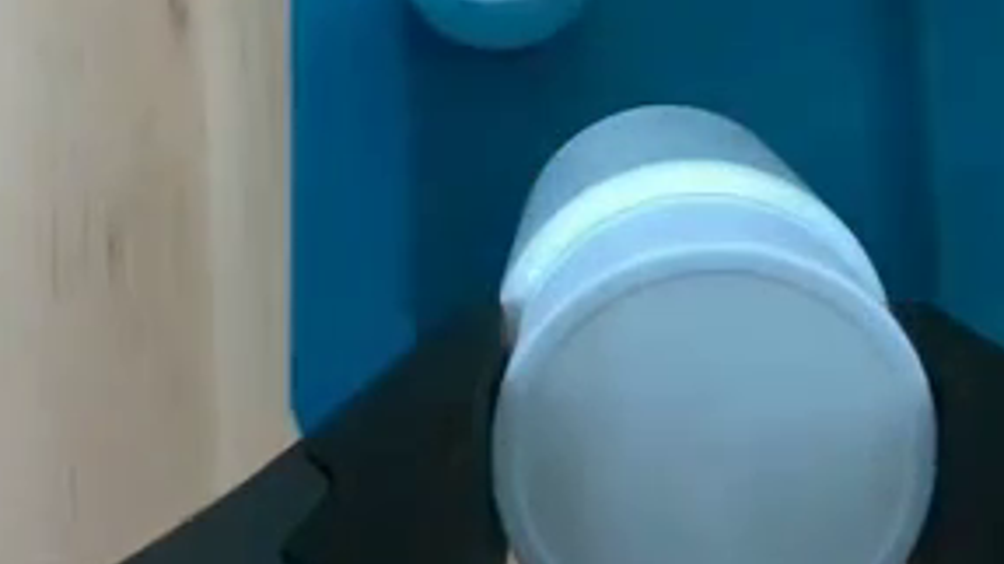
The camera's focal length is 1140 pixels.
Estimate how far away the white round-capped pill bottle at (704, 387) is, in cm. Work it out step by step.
Physical size ≈ 3.4 cm
Edges: (506, 374), (932, 402)
Size in the image = √((932 - 506)² + (402 - 374)²) = 427 px
Distance = focal length · physical size / size in the image = 1140 · 3.4 / 427 = 9.1 cm
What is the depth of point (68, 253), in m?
0.218
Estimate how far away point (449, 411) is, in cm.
8.0
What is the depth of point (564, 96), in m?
0.228
